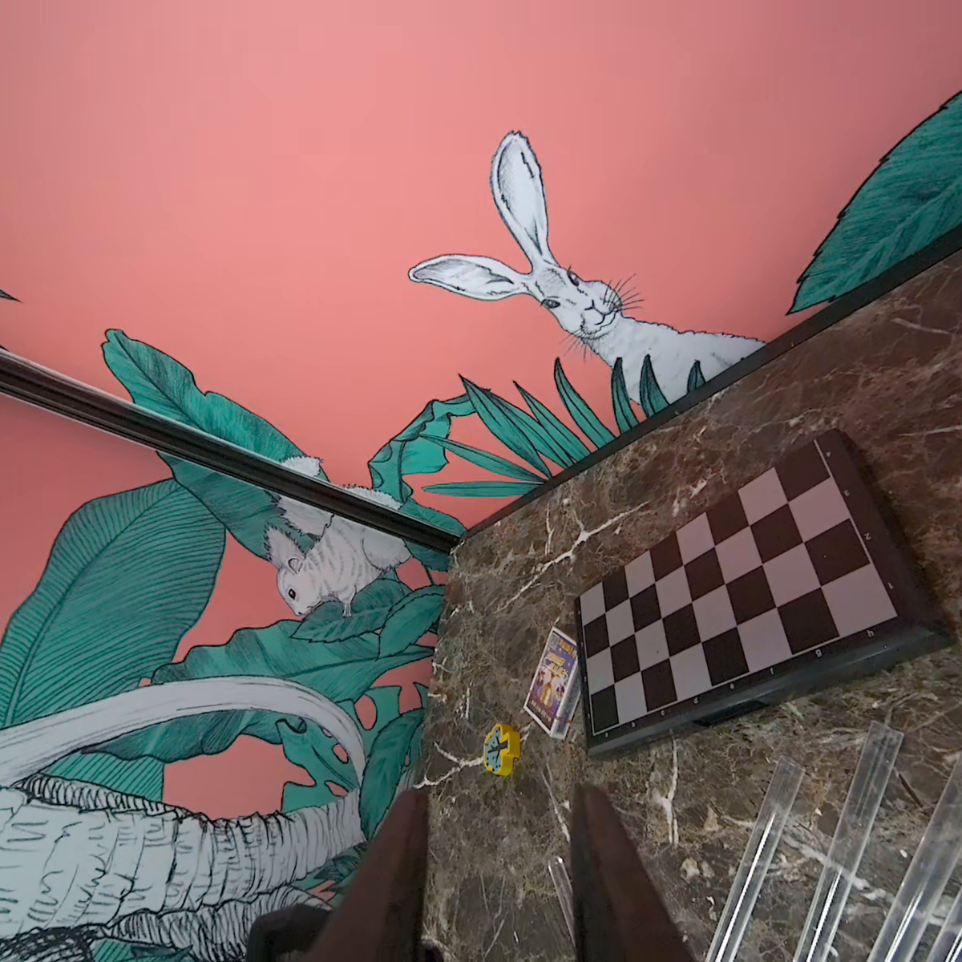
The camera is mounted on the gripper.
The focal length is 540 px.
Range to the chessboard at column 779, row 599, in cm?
~36.6 centimetres

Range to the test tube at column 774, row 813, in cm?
~34.9 centimetres

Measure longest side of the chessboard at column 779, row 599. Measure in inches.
~10.7 inches

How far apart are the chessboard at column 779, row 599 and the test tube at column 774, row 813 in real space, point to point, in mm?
~128 millimetres

